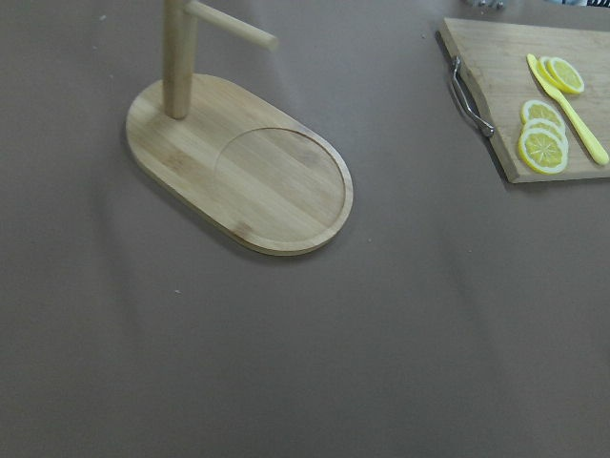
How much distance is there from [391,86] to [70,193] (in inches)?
13.75

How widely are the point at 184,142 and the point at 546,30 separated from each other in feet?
1.750

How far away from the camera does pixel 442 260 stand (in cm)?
41.5

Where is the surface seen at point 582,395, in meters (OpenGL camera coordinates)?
(0.244, -0.144, -0.389)

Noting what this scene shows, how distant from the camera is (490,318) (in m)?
0.400

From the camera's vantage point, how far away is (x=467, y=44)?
0.550m

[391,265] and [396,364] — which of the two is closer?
[396,364]

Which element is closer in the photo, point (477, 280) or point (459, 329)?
point (459, 329)

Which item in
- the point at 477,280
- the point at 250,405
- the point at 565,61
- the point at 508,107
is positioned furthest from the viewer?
the point at 565,61

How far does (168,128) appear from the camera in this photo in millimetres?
391

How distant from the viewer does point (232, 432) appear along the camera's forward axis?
0.999 ft

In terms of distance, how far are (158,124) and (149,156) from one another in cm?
3.5

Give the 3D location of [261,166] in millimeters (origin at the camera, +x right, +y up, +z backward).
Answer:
(-40, 59, -399)

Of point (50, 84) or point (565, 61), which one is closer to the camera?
point (50, 84)

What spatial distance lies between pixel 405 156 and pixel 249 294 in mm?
224

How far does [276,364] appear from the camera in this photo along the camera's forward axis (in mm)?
333

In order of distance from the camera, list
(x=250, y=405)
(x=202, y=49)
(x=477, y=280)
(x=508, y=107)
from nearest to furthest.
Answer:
(x=250, y=405) < (x=477, y=280) < (x=202, y=49) < (x=508, y=107)

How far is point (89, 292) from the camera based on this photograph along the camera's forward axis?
0.322 m

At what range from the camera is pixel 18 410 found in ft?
0.914

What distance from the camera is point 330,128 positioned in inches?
17.80

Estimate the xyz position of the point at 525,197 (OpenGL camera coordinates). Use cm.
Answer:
(23.8, 3.6, -47.9)

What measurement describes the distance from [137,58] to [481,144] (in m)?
0.374

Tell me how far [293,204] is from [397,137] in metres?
0.155
